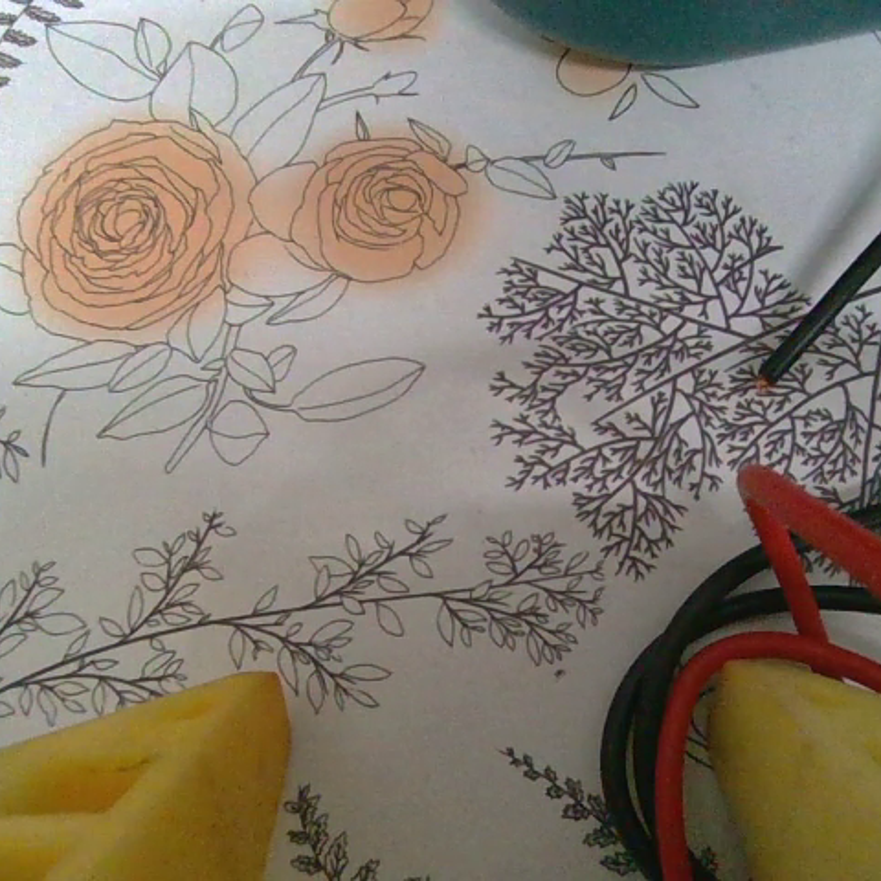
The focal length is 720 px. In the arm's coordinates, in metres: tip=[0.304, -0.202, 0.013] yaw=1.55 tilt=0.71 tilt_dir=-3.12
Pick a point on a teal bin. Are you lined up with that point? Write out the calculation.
Teal bin: pixel (648, 32)
Where the gripper would land if it went straight down: (503, 702)
Error right in the image ≈ 0.023 m
Error up in the image ≈ 0.092 m
Image right, in the arm's axes = (cos(yaw), sin(yaw)) = (cos(1.55), sin(1.55)) = (0.021, 1.000)
Image up, in the arm's axes = (-sin(yaw), cos(yaw)) = (-1.000, 0.021)
Move = error right * image right + error up * image up = 0.023 * (0.021, 1.000) + 0.092 * (-1.000, 0.021) = (-0.092, 0.025) m
Goal = tip + move = (0.304, -0.202) + (-0.092, 0.025) = (0.212, -0.177) m
Length of the move = sqrt((-0.092)^2 + 0.025^2) = 0.095 m
Lined up (within 0.02 m)? 0.095 >= 0.02, so no
